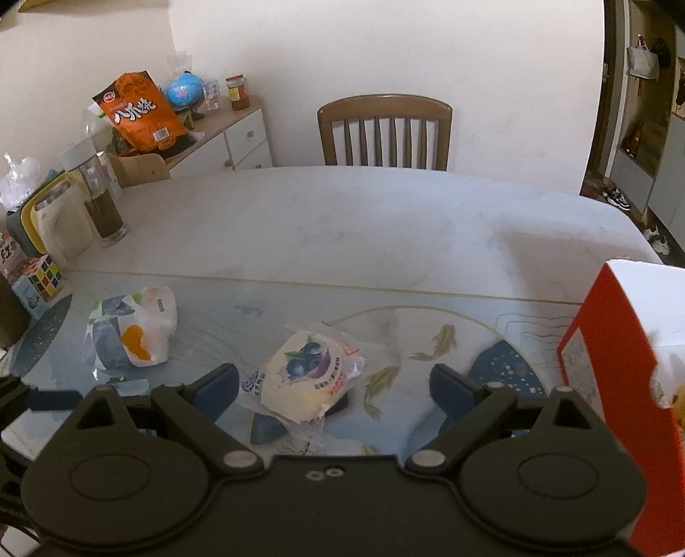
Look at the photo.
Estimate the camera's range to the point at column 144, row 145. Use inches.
24.8 in
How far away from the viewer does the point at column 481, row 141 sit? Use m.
0.987 m
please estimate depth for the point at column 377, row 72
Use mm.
895 mm
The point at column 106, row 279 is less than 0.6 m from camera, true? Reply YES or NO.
YES
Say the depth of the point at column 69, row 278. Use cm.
41.4 cm
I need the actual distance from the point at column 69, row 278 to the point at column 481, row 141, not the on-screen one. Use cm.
127.1 cm
